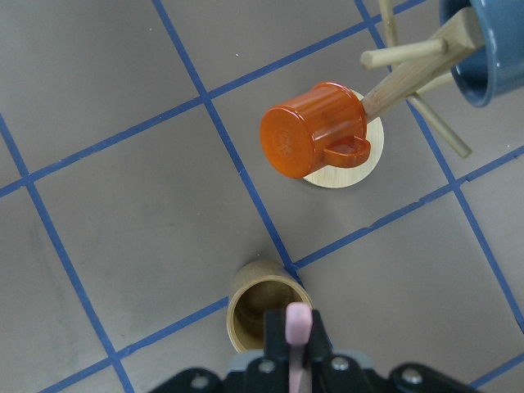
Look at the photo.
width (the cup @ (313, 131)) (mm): 92
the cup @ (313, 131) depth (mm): 304
